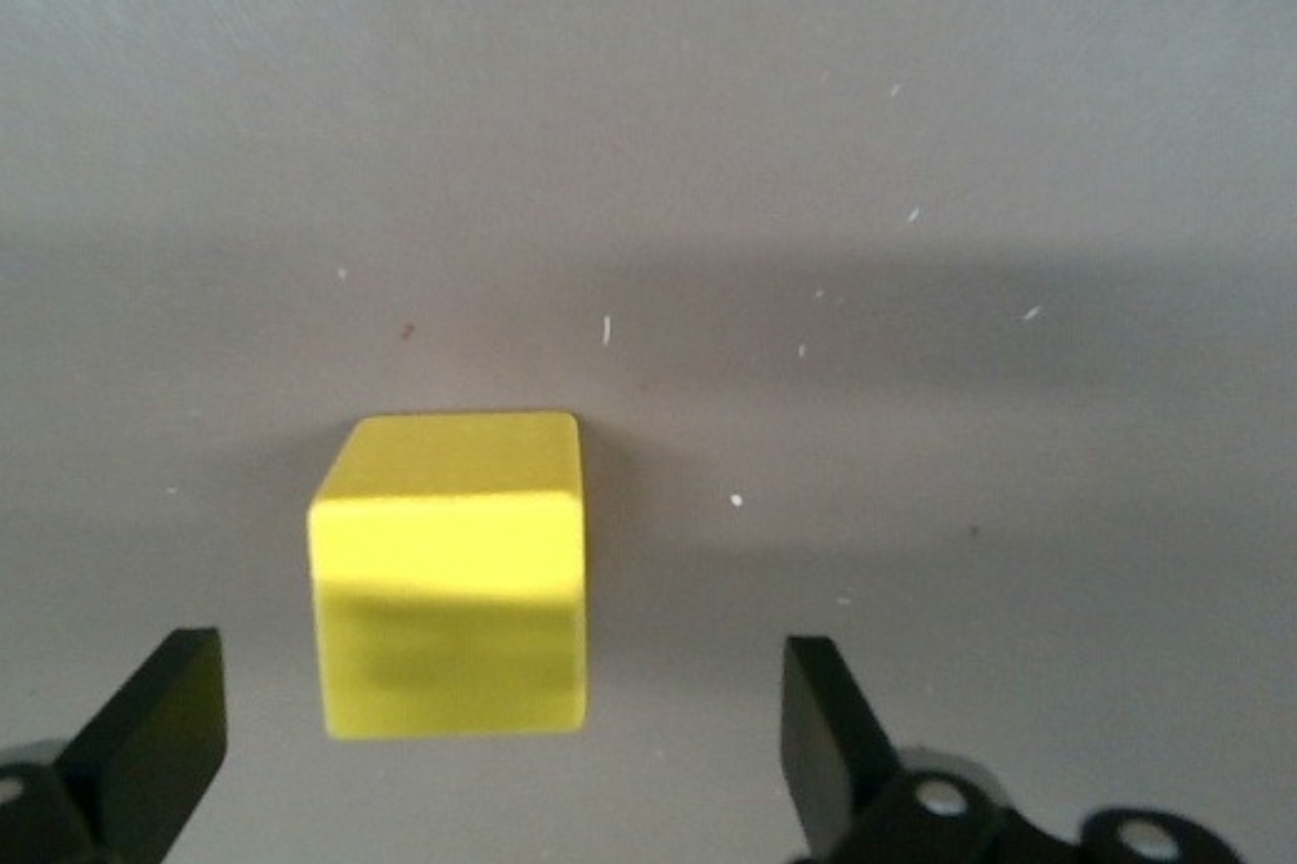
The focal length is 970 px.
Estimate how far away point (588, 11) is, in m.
0.201
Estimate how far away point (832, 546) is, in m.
0.225
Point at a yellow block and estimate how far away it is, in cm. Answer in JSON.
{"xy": [446, 516], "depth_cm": 17.2}
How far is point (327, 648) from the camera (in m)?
0.175
